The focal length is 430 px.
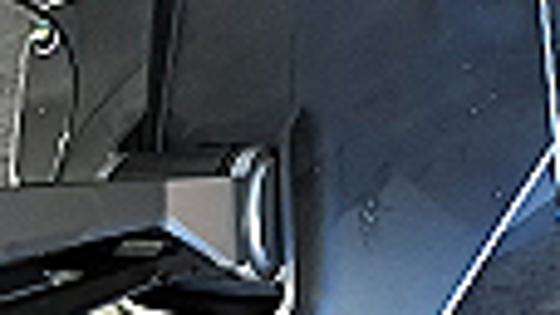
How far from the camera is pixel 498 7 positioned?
395 mm

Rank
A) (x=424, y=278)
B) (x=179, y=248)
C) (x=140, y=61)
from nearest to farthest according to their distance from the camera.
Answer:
(x=179, y=248) < (x=424, y=278) < (x=140, y=61)

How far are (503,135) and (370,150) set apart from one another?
11.3 centimetres

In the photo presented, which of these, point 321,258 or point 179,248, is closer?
point 179,248

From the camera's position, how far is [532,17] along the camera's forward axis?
15.14 inches

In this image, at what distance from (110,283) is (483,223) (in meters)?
0.304

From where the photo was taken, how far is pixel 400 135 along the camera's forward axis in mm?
411

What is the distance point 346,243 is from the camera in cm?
41.3

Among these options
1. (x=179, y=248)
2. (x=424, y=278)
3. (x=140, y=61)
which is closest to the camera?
(x=179, y=248)

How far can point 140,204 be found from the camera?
26.5cm

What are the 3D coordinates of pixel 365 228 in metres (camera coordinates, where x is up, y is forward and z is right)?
(-0.067, 0.409, 0.081)

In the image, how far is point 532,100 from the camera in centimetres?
37.8

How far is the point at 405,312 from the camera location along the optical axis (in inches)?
15.21

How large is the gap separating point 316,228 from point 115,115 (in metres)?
0.297

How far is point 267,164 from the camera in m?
0.394

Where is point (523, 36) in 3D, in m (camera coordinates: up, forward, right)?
(0.106, 0.385, 0.213)

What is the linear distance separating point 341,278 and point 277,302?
0.079m

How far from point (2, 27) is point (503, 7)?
1.114 metres

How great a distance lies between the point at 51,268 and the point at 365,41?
34.4 centimetres

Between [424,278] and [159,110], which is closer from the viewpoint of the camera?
[424,278]

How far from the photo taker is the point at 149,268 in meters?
0.286

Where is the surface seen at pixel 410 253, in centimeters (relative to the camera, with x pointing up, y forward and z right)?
(-8.6, 39.3, 11.7)

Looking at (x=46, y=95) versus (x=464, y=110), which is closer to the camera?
(x=464, y=110)
